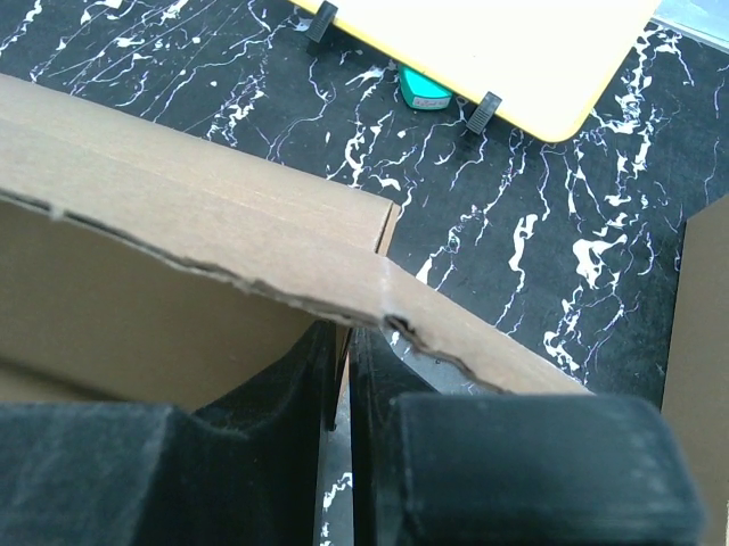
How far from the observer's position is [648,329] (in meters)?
0.324

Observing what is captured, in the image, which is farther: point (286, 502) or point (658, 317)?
point (658, 317)

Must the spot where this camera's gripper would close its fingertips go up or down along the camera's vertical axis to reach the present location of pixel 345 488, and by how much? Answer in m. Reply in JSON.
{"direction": "down", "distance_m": 0.109}

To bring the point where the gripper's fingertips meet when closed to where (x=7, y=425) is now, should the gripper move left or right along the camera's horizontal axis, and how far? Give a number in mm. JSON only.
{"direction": "left", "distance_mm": 17}

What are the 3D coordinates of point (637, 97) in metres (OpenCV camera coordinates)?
(0.249, -0.165, 0.405)

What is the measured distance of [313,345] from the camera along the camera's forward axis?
115 mm

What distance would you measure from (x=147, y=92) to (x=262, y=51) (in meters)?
0.099

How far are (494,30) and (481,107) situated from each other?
62mm

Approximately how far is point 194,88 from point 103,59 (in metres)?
0.077

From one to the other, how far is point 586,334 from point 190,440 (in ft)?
1.073

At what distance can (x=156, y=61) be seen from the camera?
35.8cm

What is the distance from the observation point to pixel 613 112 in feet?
1.297

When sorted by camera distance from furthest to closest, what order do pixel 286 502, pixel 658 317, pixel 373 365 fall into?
pixel 658 317
pixel 373 365
pixel 286 502

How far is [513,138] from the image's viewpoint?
1.218ft

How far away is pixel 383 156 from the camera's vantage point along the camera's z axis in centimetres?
35.0

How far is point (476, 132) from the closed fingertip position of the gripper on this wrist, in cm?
24.7

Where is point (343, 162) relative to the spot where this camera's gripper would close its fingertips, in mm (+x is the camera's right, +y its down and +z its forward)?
(-9, -105, 195)

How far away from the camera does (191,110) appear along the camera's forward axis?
1.131 feet

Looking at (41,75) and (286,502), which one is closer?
(286,502)

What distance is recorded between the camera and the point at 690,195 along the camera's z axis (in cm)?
37.2

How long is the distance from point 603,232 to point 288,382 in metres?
0.334

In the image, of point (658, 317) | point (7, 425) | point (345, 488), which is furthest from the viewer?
point (658, 317)

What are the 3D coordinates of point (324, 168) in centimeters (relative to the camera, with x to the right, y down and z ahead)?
(-3.1, -8.2, 34.0)

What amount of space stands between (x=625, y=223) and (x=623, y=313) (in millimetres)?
77

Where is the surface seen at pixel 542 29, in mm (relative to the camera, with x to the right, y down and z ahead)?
(133, -186, 332)

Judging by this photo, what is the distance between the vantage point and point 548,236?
13.46 inches
